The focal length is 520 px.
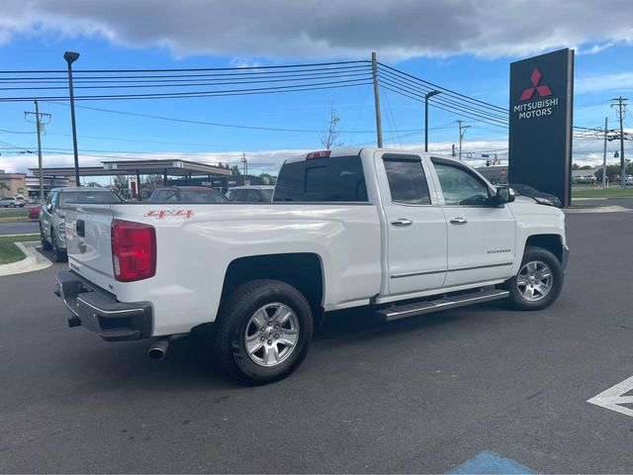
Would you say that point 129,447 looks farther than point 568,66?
No

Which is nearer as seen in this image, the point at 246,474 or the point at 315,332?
the point at 246,474

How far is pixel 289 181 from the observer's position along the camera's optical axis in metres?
6.22

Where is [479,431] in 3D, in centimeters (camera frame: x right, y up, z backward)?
(108, -129, -345)

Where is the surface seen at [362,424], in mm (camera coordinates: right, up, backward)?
(317, -1285, -3598)

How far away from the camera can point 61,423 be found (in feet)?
12.1

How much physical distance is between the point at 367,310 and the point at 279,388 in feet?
4.45

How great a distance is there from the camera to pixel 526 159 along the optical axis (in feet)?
99.7

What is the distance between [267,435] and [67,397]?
1.78 m

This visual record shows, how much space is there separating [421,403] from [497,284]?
2.95 m

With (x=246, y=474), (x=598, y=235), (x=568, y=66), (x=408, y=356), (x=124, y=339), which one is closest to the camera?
(x=246, y=474)

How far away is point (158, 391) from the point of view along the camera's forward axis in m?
4.23

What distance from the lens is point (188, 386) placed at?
14.2 feet

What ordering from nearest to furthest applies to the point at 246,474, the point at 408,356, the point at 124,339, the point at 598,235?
the point at 246,474 → the point at 124,339 → the point at 408,356 → the point at 598,235

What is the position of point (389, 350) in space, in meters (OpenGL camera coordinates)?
(0.72, -1.12, -5.17)

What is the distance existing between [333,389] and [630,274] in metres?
7.36

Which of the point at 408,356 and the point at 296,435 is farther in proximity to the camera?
the point at 408,356

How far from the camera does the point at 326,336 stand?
5.66 metres

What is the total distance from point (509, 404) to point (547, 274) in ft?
11.0

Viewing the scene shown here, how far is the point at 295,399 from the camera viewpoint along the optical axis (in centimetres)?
404

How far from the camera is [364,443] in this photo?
333 cm

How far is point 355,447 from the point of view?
329 centimetres

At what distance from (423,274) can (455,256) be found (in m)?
0.52
